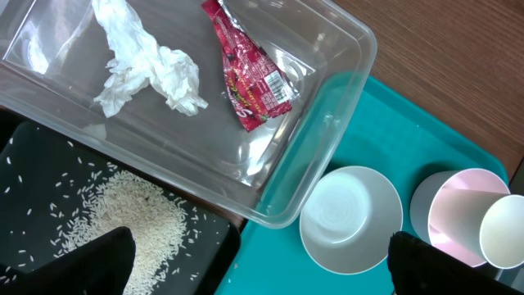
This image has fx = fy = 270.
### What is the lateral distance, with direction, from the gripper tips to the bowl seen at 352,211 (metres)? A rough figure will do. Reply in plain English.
With respect to the gripper tips, the lateral displacement of the bowl seen at 352,211 is 0.11 metres to the right.

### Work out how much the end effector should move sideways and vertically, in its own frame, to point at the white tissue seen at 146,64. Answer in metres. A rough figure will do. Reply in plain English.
In the end effector's frame, pointing the fingers straight at the white tissue seen at 146,64 calls for a shift of 0.10 metres to the left and 0.04 metres up.

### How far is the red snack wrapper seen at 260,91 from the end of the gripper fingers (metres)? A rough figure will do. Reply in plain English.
Right now, the red snack wrapper seen at 260,91 is 0.21 metres from the gripper tips.

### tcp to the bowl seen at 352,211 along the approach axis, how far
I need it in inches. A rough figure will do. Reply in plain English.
The along-axis distance from the fingertips to the bowl seen at 352,211 works out to 8 inches.

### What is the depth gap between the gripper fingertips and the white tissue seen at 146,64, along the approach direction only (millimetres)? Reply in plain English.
The axial distance from the jaws to the white tissue seen at 146,64 is 175 millimetres.

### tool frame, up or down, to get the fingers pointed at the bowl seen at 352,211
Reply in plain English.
In gripper coordinates, the vertical direction toward the bowl seen at 352,211 is down.

